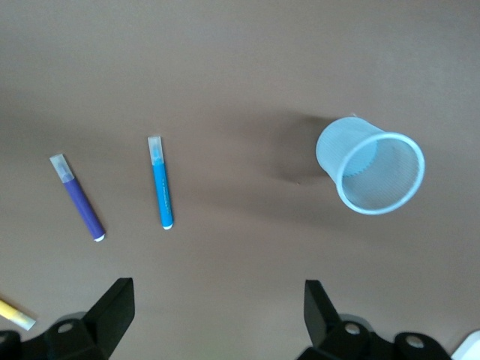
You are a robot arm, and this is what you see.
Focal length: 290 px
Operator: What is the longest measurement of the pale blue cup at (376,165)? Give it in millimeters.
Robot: ~121 millimeters
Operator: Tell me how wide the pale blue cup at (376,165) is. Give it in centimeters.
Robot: ~8.5 centimeters
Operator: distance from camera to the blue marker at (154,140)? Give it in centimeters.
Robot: ~36.8 centimeters
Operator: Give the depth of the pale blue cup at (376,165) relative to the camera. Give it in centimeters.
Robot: ~37.5 centimeters
